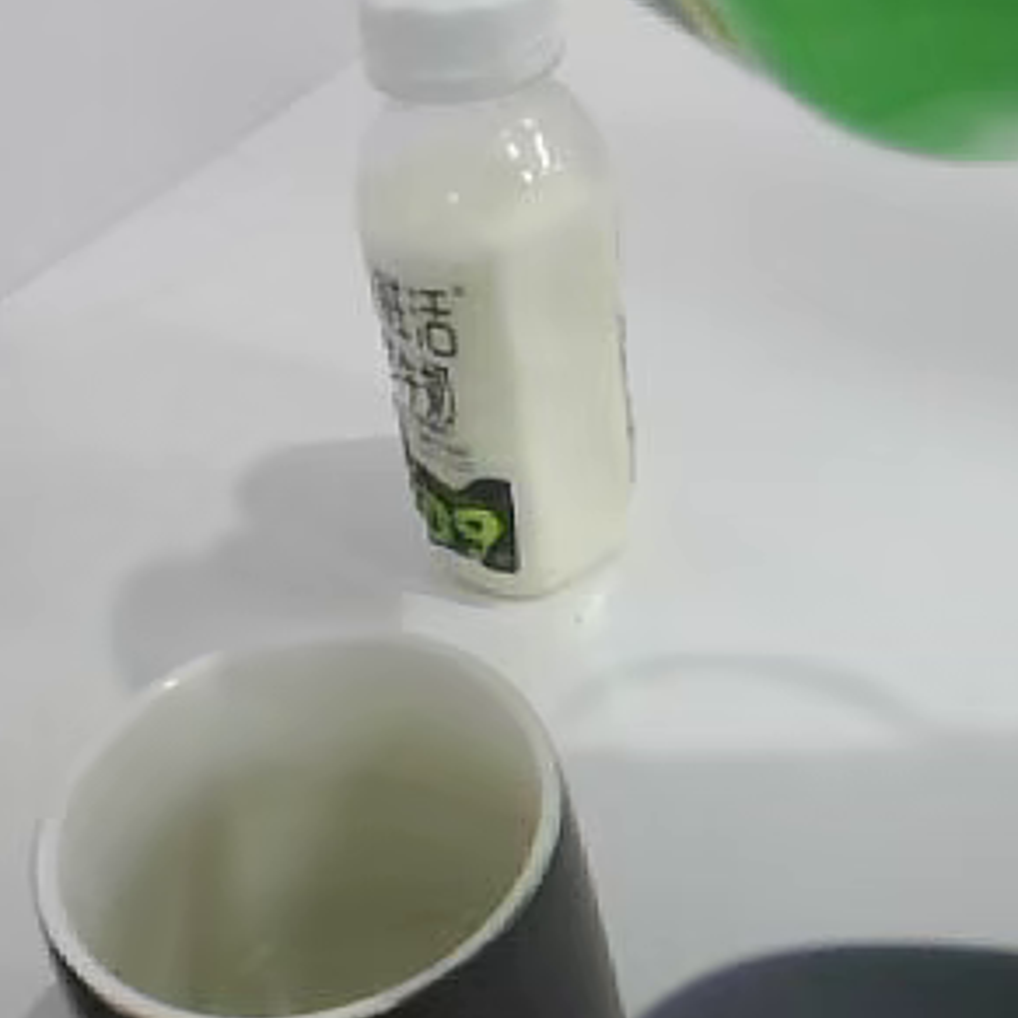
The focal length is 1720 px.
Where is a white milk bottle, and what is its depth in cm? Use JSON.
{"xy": [495, 271], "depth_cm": 33.9}
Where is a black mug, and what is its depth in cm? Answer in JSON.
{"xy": [316, 869], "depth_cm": 31.1}
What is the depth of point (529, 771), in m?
0.266
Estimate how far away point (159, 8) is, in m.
0.522
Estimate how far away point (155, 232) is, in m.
0.538
